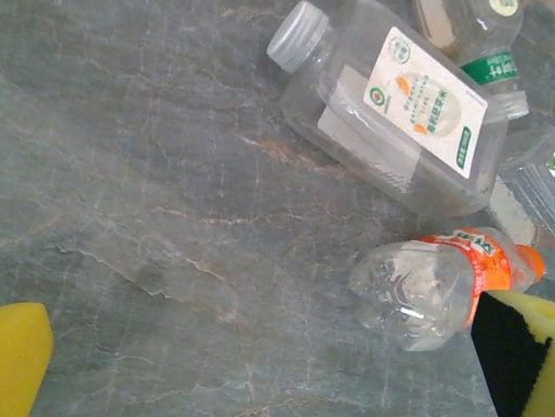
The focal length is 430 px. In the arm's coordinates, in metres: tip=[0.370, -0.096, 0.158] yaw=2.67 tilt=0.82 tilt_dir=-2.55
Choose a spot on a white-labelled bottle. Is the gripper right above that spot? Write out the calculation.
White-labelled bottle: at (543, 191)
Spot straight below the gripper: (132, 285)
Gap right in the image ≈ 0.258 m
Gap up in the image ≈ 0.055 m
Image right, in the arm's axes = (cos(yaw), sin(yaw)) = (cos(2.67), sin(2.67)) = (-0.891, 0.454)
Image up, in the arm's axes = (-sin(yaw), cos(yaw)) = (-0.454, -0.891)
Move = gap right * image right + gap up * image up = 0.258 * (-0.891, 0.454) + 0.055 * (-0.454, -0.891) = (-0.255, 0.068) m
Goal = tip + move = (0.370, -0.096) + (-0.255, 0.068) = (0.115, -0.028) m
Length of the move = sqrt((-0.255)^2 + 0.068^2) = 0.264 m
Lined up (within 0.02 m)? 0.264 >= 0.02, so no
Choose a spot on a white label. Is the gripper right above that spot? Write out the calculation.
White label: at (411, 90)
Spot straight below the gripper: (132, 285)
Gap right in the image ≈ 0.148 m
Gap up in the image ≈ 0.111 m
Image right, in the arm's axes = (cos(yaw), sin(yaw)) = (cos(2.67), sin(2.67)) = (-0.891, 0.454)
Image up, in the arm's axes = (-sin(yaw), cos(yaw)) = (-0.454, -0.891)
Move = gap right * image right + gap up * image up = 0.148 * (-0.891, 0.454) + 0.111 * (-0.454, -0.891) = (-0.182, -0.032) m
Goal = tip + move = (0.370, -0.096) + (-0.182, -0.032) = (0.188, -0.128) m
Length of the move = sqrt((-0.182)^2 + (-0.032)^2) = 0.185 m
Lined up (within 0.02 m)? 0.185 >= 0.02, so no
